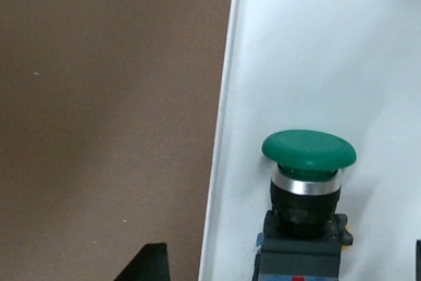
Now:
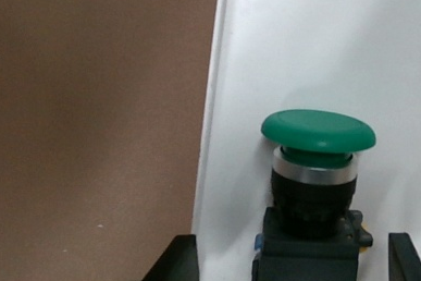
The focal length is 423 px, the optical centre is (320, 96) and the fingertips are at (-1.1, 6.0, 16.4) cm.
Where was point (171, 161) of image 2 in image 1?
[187, 165]
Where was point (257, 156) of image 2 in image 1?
[260, 166]
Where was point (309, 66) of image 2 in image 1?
[305, 90]
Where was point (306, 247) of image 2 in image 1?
[298, 245]
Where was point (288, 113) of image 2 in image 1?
[284, 134]
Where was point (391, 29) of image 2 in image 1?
[375, 58]
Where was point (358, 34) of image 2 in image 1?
[347, 62]
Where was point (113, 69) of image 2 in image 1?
[134, 84]
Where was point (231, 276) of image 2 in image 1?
[237, 266]
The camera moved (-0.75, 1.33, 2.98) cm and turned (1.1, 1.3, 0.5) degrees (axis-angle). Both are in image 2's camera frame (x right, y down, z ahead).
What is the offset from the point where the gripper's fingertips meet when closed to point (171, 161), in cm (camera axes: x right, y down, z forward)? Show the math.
In image 1: (187, 165)
Lens distortion: small
With the camera's turn undone = (187, 165) rotated by (-1.1, -1.3, -0.5) degrees = (177, 175)
Shift in y = 175 − 161 = 14 px
Pixels from centre = 175 − 96 = 79 px
Depth = (focal length × move down − pixels from centre × move ahead) / shift = (423 × 1.33 − 79 × 2.98) / 14 = (562.59 − 235.42) / 14 = 327.17 / 14 = 23.4 cm
Right of the camera = (x − centre x) × depth / focal length = (171 − 320) × 23.4 / 423 = -8.2 cm
Down from the camera = (y − centre y) × depth / focal length = (161 − 96) × 23.4 / 423 = 3.6 cm
From the fingertips = (right, down, depth) − fingertips = (-8.2, 3.6, 23.4) − (-1.1, 6.0, 16.4) = (-7.1, -2.4, 7.0) cm
Would closing now pinch that exact spot? no
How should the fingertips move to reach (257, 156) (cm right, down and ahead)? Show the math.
In image 1: (260, 166)
Lens distortion: small
With the camera's turn undone = (260, 166) rotated by (-1.1, -1.3, -0.5) degrees = (251, 175)
Shift in y = 175 − 156 = 19 px
Pixels from centre = 175 − 96 = 79 px
Depth = (focal length × move down − pixels from centre × move ahead) / shift = (423 × 1.33 − 79 × 2.98) / 19 = (562.59 − 235.42) / 19 = 327.17 / 19 = 17.2 cm
Right of the camera = (x − centre x) × depth / focal length = (257 − 320) × 17.2 / 423 = -2.6 cm
Down from the camera = (y − centre y) × depth / focal length = (156 − 96) × 17.2 / 423 = 2.4 cm
From the fingertips = (right, down, depth) − fingertips = (-2.6, 2.4, 17.2) − (-1.1, 6.0, 16.4) = (-1.5, -3.6, 0.8) cm
Would closing now pinch that exact spot? no
